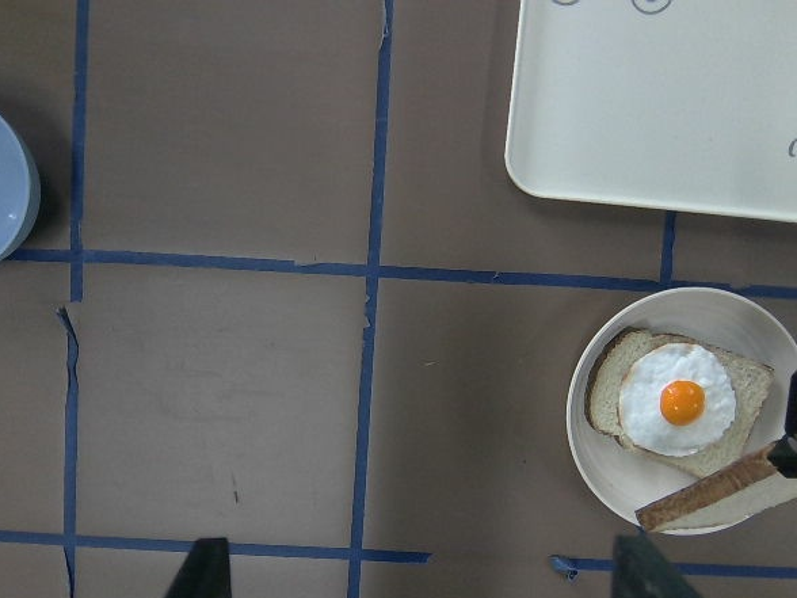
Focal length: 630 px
How far ahead of your fingertips is the plate at (723, 319), counting only the way the gripper faces, in cm? 34.9 cm from the fingertips.
On which side, left or right, of the fingers is the plate at (723, 319)? Easy: right.
In the camera on the hand, the plate at (723, 319) is how much up or down from the gripper center line, in cm? Nudge it 2.8 cm up.
